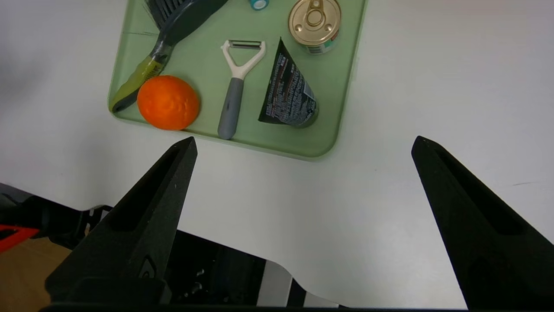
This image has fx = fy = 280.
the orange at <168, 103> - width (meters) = 0.078
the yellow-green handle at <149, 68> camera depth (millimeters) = 415
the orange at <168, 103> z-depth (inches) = 13.9
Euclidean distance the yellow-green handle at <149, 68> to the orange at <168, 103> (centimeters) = 10.3
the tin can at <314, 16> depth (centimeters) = 33.8
